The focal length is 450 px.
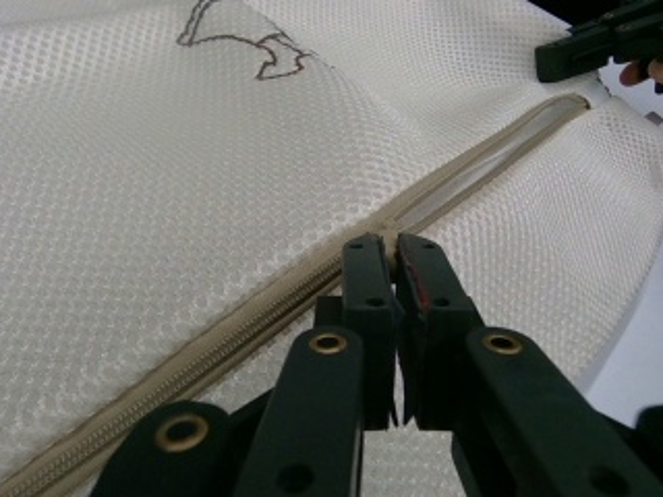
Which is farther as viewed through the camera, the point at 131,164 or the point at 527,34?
the point at 527,34

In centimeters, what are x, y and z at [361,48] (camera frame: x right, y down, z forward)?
(1.9, -12.6, 28.2)

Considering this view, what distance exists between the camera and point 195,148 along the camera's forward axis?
18.3 centimetres

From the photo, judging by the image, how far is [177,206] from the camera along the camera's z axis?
0.542ft

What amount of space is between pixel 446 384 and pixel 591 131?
0.796ft

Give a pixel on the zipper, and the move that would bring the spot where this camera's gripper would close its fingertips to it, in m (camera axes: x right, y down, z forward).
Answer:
(247,319), offset (-0.034, 0.011, 0.004)

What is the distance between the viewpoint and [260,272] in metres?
0.13

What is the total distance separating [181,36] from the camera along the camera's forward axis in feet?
0.71

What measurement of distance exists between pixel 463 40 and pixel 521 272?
184 millimetres

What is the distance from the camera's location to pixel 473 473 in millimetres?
69

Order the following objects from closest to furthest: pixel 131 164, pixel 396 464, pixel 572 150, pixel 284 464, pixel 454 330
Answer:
1. pixel 284 464
2. pixel 454 330
3. pixel 396 464
4. pixel 131 164
5. pixel 572 150

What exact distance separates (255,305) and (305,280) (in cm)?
1.7

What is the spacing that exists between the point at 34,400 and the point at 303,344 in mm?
68

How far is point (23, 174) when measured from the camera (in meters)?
0.17

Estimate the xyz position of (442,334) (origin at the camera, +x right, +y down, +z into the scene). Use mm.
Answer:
(19, 15, 77)

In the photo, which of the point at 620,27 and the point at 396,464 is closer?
the point at 396,464

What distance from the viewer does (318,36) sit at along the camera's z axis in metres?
0.28

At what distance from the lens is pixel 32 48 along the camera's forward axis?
0.19 meters
